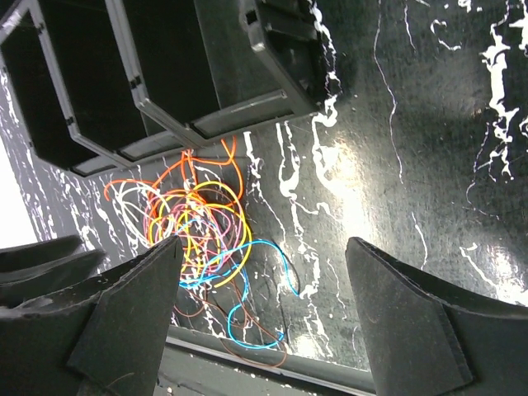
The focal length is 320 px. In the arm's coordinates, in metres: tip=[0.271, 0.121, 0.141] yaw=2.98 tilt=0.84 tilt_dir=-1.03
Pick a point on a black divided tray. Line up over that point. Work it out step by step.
Black divided tray: at (121, 84)
Going straight down, the gripper lands at: (362, 189)
Gap right in the image: about -0.260 m
Gap up in the image: about 0.089 m
Image right, in the arm's axes = (cos(yaw), sin(yaw)) = (cos(2.98), sin(2.98)) = (-0.987, 0.161)
Image up, in the arm's axes = (-sin(yaw), cos(yaw)) = (-0.161, -0.987)
Move = gap right * image right + gap up * image up = -0.260 * (-0.987, 0.161) + 0.089 * (-0.161, -0.987) = (0.242, -0.130) m
New position = tip + move = (0.271, 0.121) + (0.242, -0.130) = (0.513, -0.009) m
Length of the move = sqrt(0.242^2 + (-0.130)^2) = 0.275 m
Lined up to begin with (within 0.02 m)? 0.275 >= 0.02, so no
